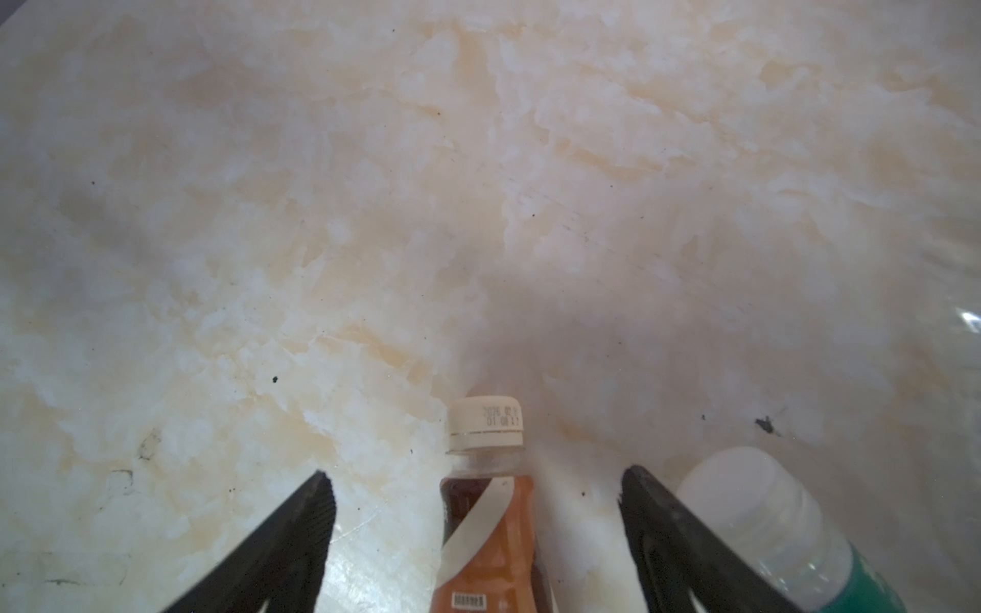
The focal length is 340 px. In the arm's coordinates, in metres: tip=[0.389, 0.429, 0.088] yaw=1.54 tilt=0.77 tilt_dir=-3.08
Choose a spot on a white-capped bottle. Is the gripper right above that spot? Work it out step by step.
White-capped bottle: pixel (769, 520)
Where the gripper would land: (481, 464)
Error right in the image ~ 0.091 m
Error up in the image ~ -0.013 m
Image right, in the arm's axes = (cos(yaw), sin(yaw)) = (cos(1.54), sin(1.54)) = (0.031, 1.000)
Image up, in the arm's axes = (-sin(yaw), cos(yaw)) = (-1.000, 0.031)
Move = error right * image right + error up * image up = 0.091 * (0.031, 1.000) + (-0.013) * (-1.000, 0.031) = (0.016, 0.091) m
Goal = tip + move = (0.389, 0.429) + (0.016, 0.091) = (0.405, 0.520) m
Length of the move = sqrt(0.016**2 + 0.091**2) = 0.092 m
Lined up (within 0.02 m)? 0.092 >= 0.02, so no
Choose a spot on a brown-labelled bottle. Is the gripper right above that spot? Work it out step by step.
Brown-labelled bottle: pixel (486, 535)
Where the gripper would land: (481, 464)
Error right in the image ~ 0.003 m
Error up in the image ~ -0.022 m
Image right, in the arm's axes = (cos(yaw), sin(yaw)) = (cos(1.54), sin(1.54)) = (0.031, 1.000)
Image up, in the arm's axes = (-sin(yaw), cos(yaw)) = (-1.000, 0.031)
Move = error right * image right + error up * image up = 0.003 * (0.031, 1.000) + (-0.022) * (-1.000, 0.031) = (0.022, 0.002) m
Goal = tip + move = (0.389, 0.429) + (0.022, 0.002) = (0.411, 0.431) m
Length of the move = sqrt(0.022**2 + 0.002**2) = 0.022 m
Lined up (within 0.02 m)? 0.022 >= 0.02, so no
